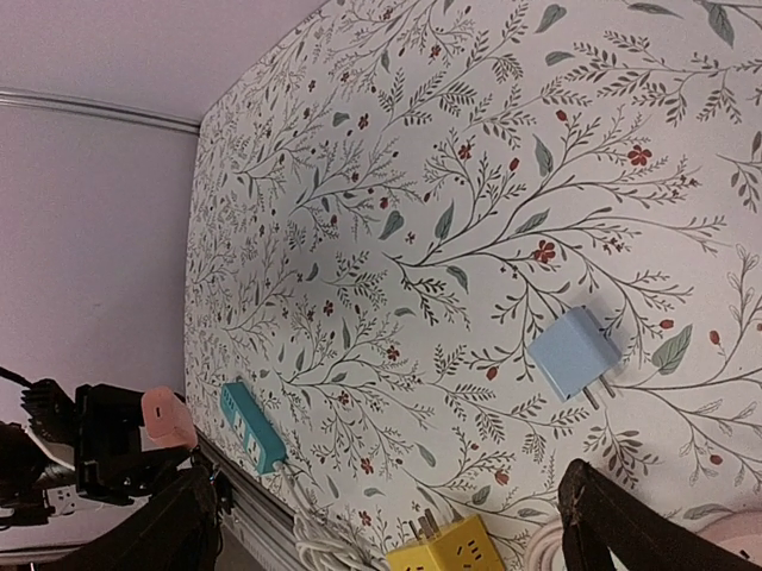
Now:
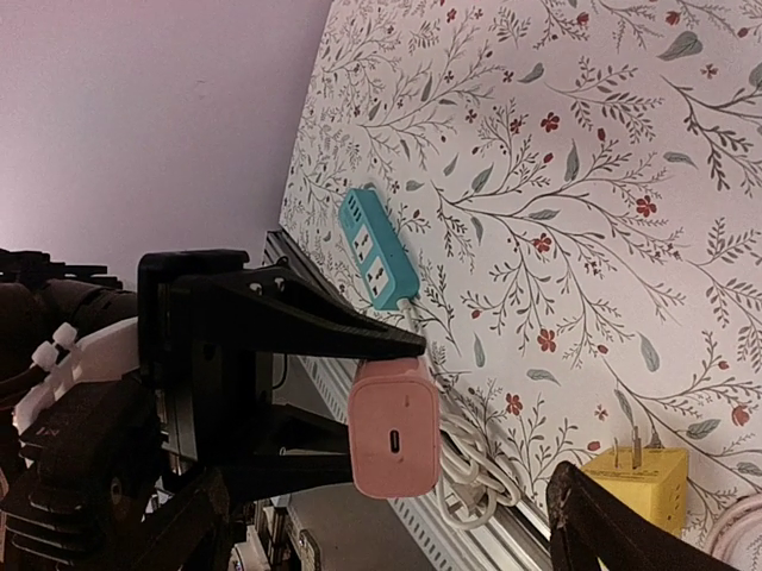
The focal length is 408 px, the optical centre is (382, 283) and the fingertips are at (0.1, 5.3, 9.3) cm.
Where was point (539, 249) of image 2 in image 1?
[343, 402]
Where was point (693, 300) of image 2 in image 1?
[439, 409]
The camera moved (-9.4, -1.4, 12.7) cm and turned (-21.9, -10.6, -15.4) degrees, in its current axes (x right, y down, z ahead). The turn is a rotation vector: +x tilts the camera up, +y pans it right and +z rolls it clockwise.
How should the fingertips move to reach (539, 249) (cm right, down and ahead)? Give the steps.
Match in image 1: (343, 402)
Lens distortion: too large to triangulate
Depth ~ 29.6 cm
Right of the camera ~ 12.0 cm
Down from the camera ~ -2.6 cm
From the fingertips = (right, down, depth) - fingertips = (12.0, -2.6, 29.6) - (0.1, 5.3, 9.3) = (11.9, -7.9, 20.3) cm
Would the fingertips close on that exact spot? no
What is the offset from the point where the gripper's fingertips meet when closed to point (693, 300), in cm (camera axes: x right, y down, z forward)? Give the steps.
Match in image 1: (439, 409)
Lens distortion: too large to triangulate
Depth ~ 19.5 cm
Right of the camera ~ 18.6 cm
Down from the camera ~ 1.0 cm
From the fingertips = (right, down, depth) - fingertips = (18.6, 1.0, 19.5) - (0.1, 5.3, 9.3) = (18.5, -4.3, 10.2) cm
Would the fingertips close on that exact spot? no
